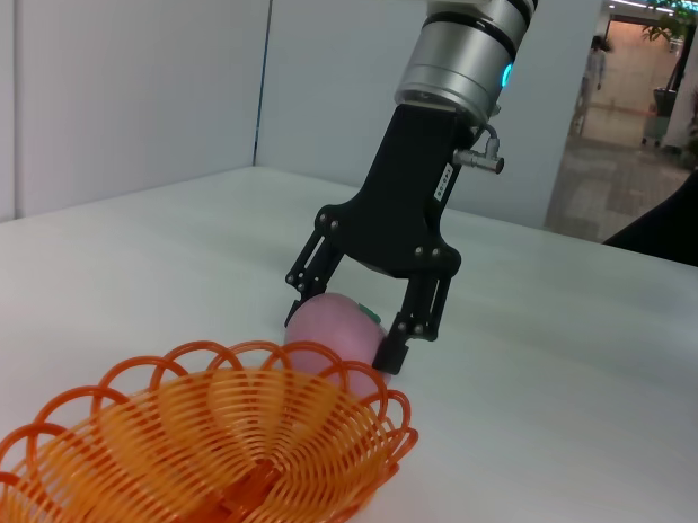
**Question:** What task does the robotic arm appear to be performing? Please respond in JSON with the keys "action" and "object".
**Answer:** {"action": "grasping", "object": "pink round fruit-like item"}

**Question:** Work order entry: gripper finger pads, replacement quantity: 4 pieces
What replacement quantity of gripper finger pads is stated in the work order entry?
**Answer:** 4 pieces

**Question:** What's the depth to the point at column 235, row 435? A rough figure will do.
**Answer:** around 0.30 metres

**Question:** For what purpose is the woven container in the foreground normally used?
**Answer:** Holding or carrying items

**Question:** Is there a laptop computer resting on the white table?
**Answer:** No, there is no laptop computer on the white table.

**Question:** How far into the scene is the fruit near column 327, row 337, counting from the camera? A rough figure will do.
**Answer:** around 0.34 metres

